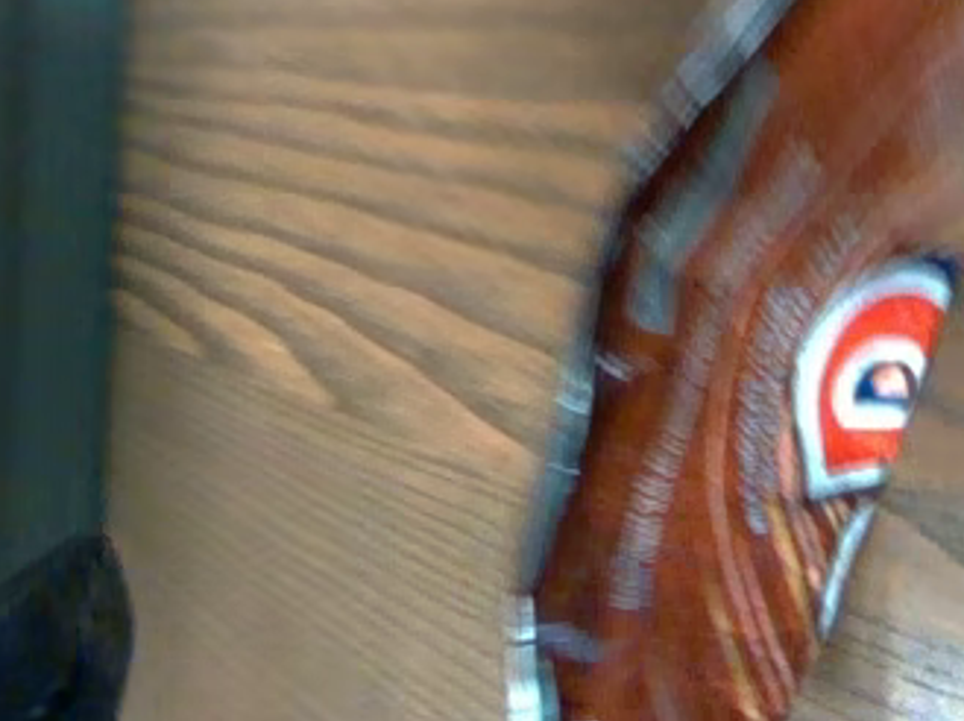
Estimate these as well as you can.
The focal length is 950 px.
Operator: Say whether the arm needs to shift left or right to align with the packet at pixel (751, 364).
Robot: right
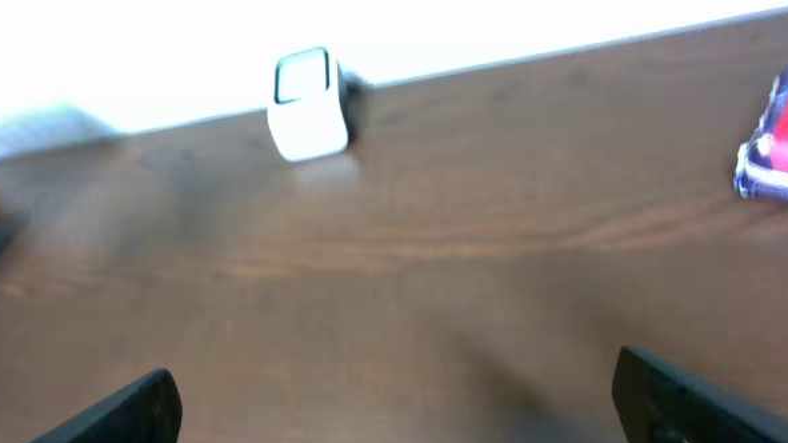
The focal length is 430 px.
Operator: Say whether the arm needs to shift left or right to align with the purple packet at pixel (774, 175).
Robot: right
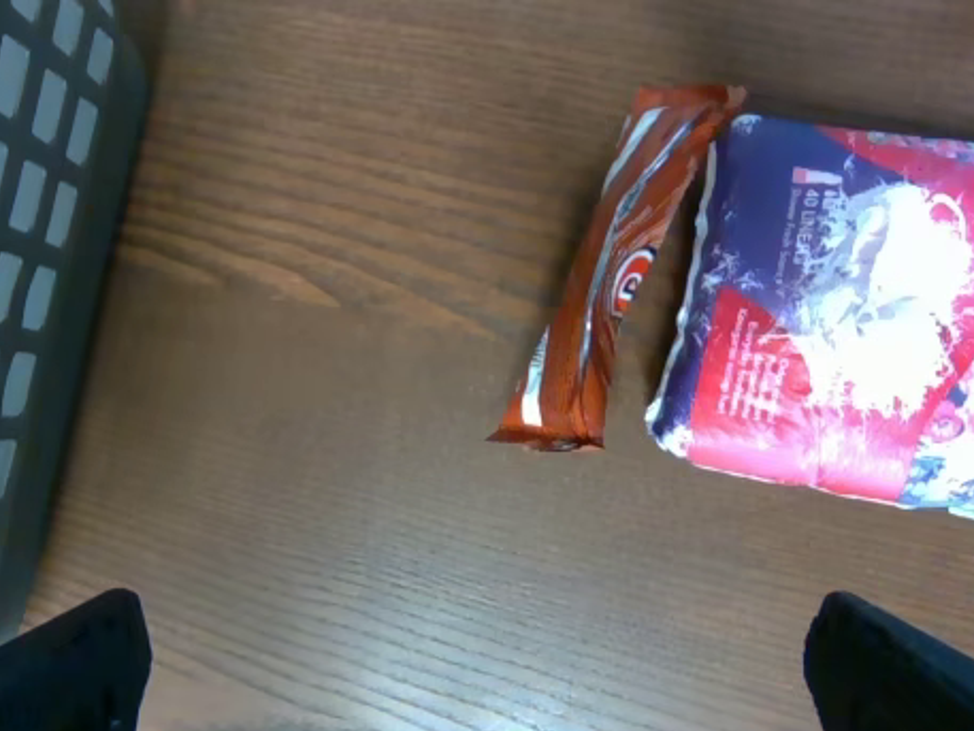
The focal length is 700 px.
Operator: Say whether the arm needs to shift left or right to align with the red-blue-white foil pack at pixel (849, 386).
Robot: right
